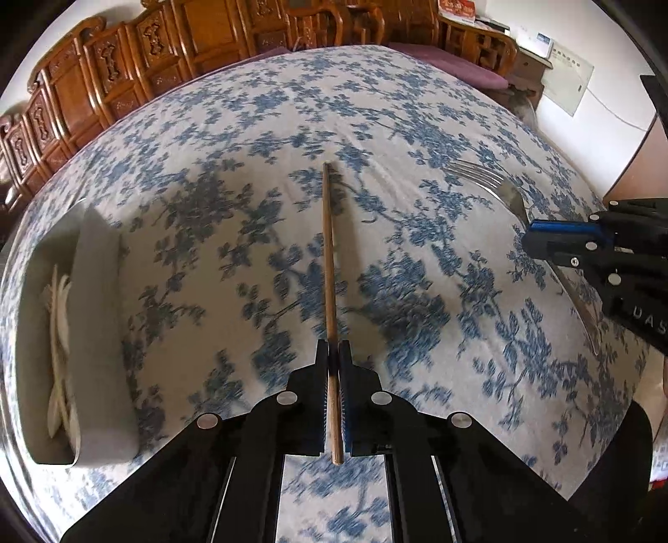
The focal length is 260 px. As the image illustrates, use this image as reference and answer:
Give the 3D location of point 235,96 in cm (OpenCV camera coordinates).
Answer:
(-14.6, -28.0, 28.7)

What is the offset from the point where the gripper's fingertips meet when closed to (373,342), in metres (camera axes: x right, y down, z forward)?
(0.022, -0.003, 0.004)

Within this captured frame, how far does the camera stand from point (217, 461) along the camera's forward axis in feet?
0.17

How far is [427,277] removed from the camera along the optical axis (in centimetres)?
15.0

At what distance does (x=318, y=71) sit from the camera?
318 millimetres

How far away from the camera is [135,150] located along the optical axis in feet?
0.82

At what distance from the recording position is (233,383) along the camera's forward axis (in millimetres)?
126

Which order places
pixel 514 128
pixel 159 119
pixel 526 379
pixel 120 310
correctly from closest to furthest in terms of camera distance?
pixel 526 379, pixel 120 310, pixel 514 128, pixel 159 119

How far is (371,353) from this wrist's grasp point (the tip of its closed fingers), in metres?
0.02

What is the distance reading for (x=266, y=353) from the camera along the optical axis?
0.13 meters

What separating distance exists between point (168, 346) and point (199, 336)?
1.00 inches

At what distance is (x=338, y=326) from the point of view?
140 mm

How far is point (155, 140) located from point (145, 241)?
0.20 meters

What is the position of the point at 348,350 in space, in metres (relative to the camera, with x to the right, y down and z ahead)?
(0.006, 0.028, 0.108)

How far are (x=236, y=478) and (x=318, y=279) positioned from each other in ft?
0.39

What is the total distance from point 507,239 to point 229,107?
1.179 ft

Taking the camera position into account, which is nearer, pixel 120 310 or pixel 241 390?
pixel 241 390

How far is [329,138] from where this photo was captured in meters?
0.22

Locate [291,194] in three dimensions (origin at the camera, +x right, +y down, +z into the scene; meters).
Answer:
(-0.032, -0.068, 0.183)

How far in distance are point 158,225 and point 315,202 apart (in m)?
0.14

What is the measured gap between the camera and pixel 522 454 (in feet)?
0.32

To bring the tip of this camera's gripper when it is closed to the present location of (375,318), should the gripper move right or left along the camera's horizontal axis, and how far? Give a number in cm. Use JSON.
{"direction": "right", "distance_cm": 2.3}

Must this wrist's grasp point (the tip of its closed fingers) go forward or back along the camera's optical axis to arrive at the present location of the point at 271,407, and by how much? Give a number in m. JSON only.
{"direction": "back", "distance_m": 0.061}

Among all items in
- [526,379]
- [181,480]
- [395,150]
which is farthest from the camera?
[395,150]

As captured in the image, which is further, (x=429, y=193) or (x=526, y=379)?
(x=429, y=193)

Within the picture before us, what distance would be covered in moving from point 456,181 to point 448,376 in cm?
15.6

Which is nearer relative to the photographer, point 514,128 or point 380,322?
point 380,322
